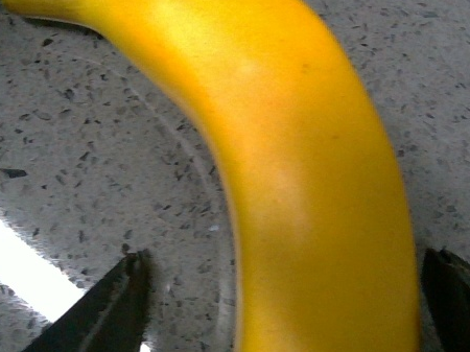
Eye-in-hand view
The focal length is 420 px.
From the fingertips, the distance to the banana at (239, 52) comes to 5 centimeters.
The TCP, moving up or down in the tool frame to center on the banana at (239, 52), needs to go 5 centimeters up.
